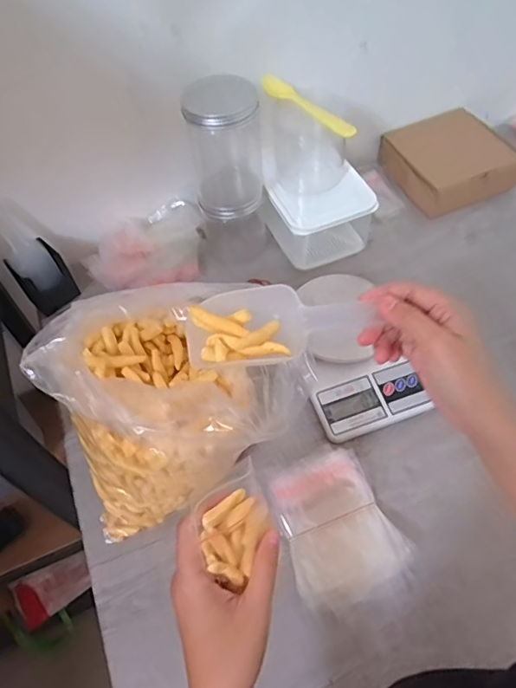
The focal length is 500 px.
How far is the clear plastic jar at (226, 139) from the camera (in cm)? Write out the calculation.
Edge pixels: (216, 75), (233, 219)
Actual span parallel to the image plane: about 18.7 cm
Span in pixels = sqrt((233 - 216)^2 + (219 - 75)^2) = 145 px
Distance = focal length * actual span / span in pixels = 500 * 18.7 / 145 = 64.5 cm
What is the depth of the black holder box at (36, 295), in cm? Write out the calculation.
Edge pixels: (34, 240), (75, 299)
Actual span parallel to the image plane: about 10.1 cm
Span in pixels = sqrt((75 - 34)^2 + (299 - 240)^2) = 72 px
Distance = focal length * actual span / span in pixels = 500 * 10.1 / 72 = 70.1 cm
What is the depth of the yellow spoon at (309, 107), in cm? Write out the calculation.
Edge pixels: (262, 79), (356, 134)
Actual span parallel to the image plane: about 13.2 cm
Span in pixels = sqrt((356 - 262)^2 + (134 - 79)^2) = 109 px
Distance = focal length * actual span / span in pixels = 500 * 13.2 / 109 = 60.6 cm
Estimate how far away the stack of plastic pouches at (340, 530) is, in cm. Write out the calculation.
Edge pixels: (302, 460), (367, 598)
Actual span parallel to the image plane: about 15.3 cm
Span in pixels = sqrt((367 - 302)^2 + (598 - 460)^2) = 153 px
Distance = focal length * actual span / span in pixels = 500 * 15.3 / 153 = 50.0 cm
